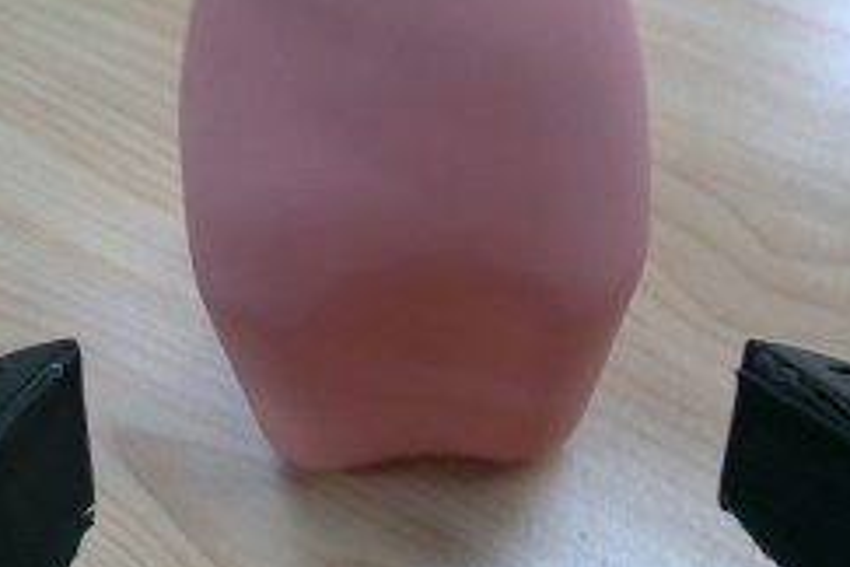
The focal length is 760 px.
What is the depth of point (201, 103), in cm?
9.6
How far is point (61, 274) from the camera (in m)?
0.199
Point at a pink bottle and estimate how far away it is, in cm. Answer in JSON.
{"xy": [414, 113], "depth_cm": 8.8}
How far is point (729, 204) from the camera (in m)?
0.187
